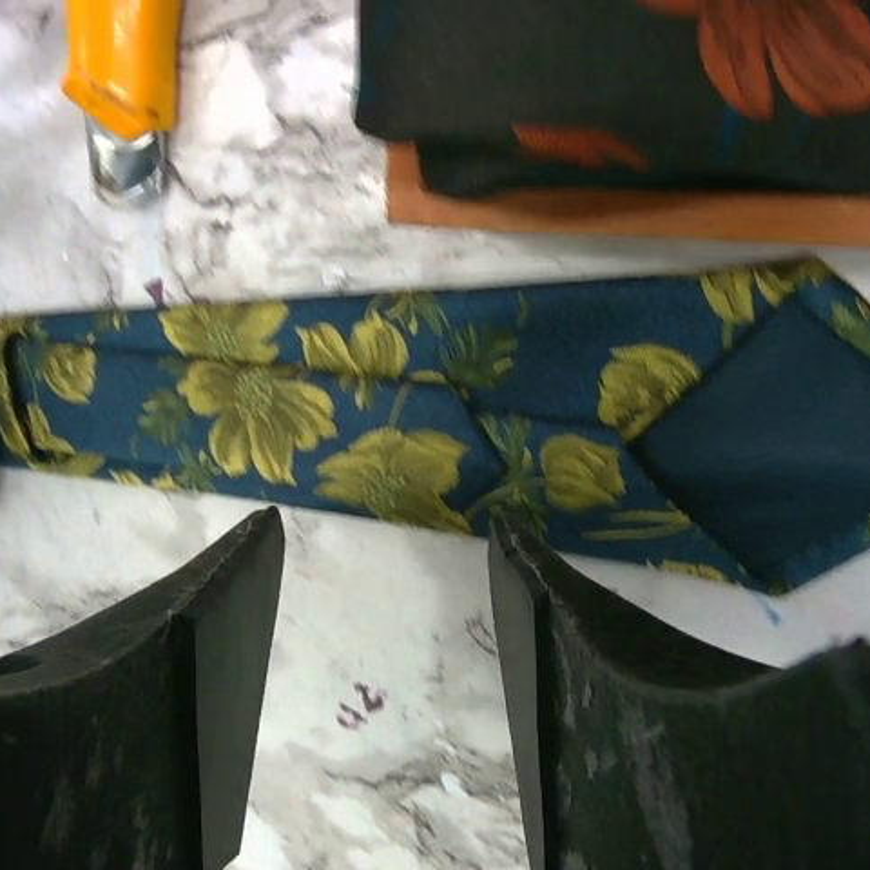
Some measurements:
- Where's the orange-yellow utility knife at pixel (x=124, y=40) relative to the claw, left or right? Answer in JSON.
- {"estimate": "left"}
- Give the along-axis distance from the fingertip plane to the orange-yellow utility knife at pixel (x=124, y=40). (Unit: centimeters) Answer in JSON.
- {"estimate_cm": 10.7}
